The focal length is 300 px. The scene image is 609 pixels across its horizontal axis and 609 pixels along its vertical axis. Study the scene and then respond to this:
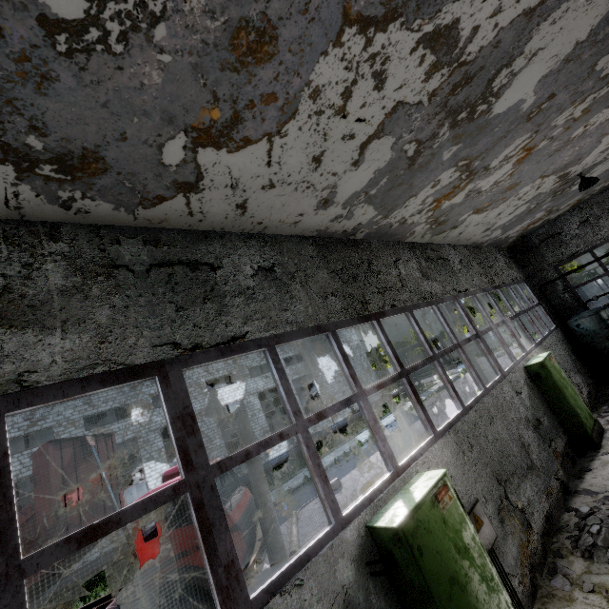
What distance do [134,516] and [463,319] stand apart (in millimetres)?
8444

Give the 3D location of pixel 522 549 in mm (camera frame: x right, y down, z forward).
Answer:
(3667, 4115, 5113)

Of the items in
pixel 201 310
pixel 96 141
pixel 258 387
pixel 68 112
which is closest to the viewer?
pixel 68 112

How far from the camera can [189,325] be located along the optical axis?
3.66m

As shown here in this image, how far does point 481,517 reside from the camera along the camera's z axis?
4848 mm

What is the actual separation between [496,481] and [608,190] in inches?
544

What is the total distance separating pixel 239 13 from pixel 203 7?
0.28 m

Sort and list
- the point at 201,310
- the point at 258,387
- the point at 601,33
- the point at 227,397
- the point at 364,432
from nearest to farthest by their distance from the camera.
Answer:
the point at 201,310
the point at 601,33
the point at 364,432
the point at 227,397
the point at 258,387

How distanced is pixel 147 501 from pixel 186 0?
3970 millimetres

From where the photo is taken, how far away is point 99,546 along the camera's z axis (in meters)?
18.8

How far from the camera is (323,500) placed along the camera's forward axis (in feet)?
12.0

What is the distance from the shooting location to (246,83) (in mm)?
2846

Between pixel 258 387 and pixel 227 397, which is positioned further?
pixel 258 387

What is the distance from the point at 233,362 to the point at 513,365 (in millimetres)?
25188

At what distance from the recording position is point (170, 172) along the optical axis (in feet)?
11.1

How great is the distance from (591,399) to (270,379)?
2495cm

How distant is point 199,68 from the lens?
2.58 m

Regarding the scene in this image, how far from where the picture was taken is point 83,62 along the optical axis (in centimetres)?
223

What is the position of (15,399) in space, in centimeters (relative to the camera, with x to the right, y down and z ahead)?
(-240, 79, 253)

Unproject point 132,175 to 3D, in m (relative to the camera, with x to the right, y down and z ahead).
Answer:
(-1.82, -1.37, 3.23)

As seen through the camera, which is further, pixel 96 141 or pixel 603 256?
pixel 603 256

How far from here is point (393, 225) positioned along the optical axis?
717 cm

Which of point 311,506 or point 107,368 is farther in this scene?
point 311,506
